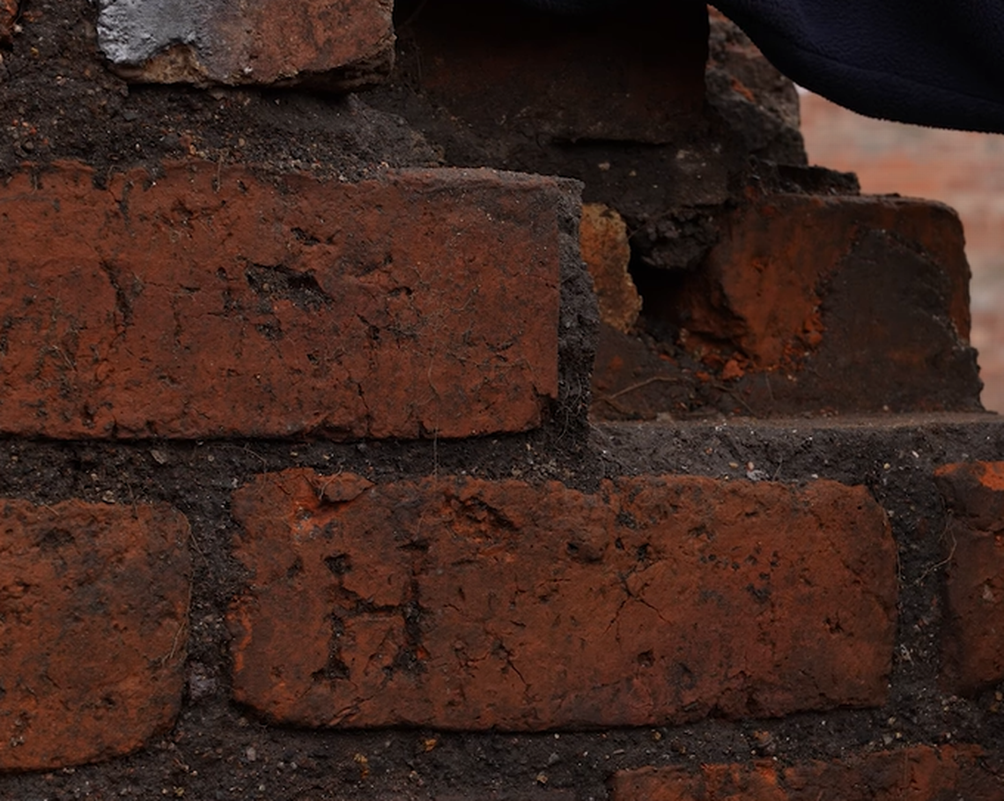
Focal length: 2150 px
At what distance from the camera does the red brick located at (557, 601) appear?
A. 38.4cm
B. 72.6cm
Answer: B
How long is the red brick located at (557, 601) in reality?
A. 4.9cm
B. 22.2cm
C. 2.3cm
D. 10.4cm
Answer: B
